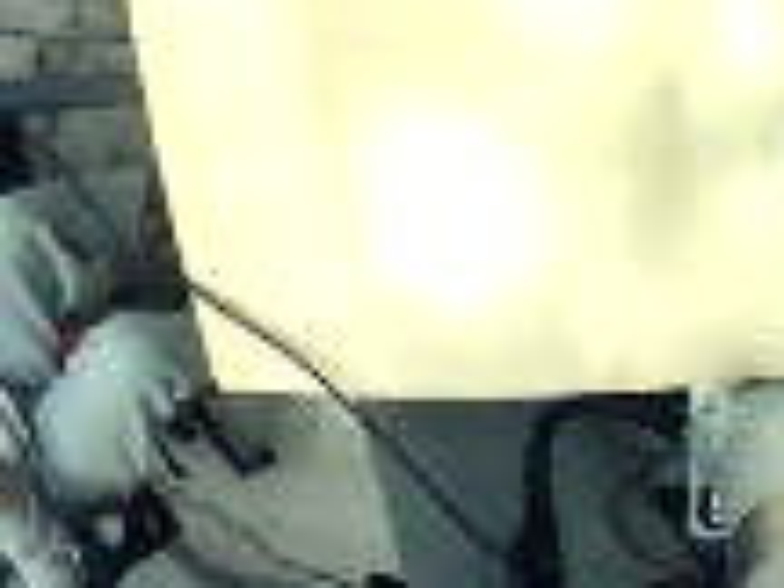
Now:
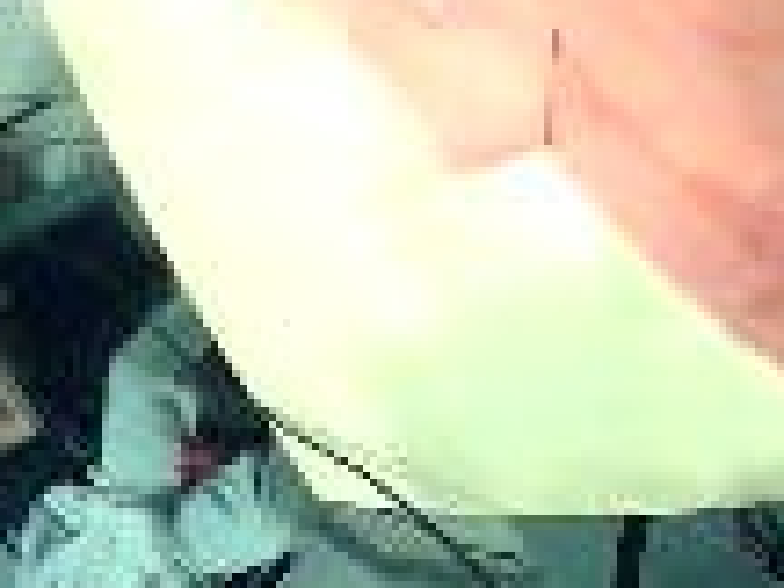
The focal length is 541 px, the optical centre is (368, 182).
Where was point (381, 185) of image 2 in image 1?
[404, 31]
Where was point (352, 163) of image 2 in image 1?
[383, 10]
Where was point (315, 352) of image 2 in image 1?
[280, 198]
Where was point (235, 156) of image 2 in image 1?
out of view
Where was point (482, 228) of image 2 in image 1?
[483, 76]
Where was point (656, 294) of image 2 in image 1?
[615, 148]
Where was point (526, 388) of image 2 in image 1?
[483, 237]
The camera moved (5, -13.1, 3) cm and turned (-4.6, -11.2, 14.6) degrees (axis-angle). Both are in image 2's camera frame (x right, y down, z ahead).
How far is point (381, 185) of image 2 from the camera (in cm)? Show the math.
Same point in image 1: (404, 31)
Lens distortion: small
With the camera's turn undone = (404, 31) rotated by (4.6, 11.2, -14.6) degrees = (467, -40)
Parallax in y = -40 - 185 = -225 px
Pixels from centre = -40 - 182 = -222 px
Depth = (focal length × move down - pixels from centre × move ahead) / parallax = (541 × (-13.1) - (-222) × 3) / (-225) = (-7087.1 - (-666)) / (-225) = -6421.1 / (-225) = 28.5 cm
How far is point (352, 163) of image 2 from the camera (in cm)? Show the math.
Same point in image 1: (383, 10)
Lens distortion: small
With the camera's turn undone = (383, 10) rotated by (4.6, 11.2, -14.6) degrees = (439, -54)
Parallax in y = -54 - 163 = -217 px
Pixels from centre = -54 - 182 = -236 px
Depth = (focal length × move down - pixels from centre × move ahead) / parallax = (541 × (-13.1) - (-236) × 3) / (-217) = (-7087.1 - (-708)) / (-217) = -6379.1 / (-217) = 29.4 cm
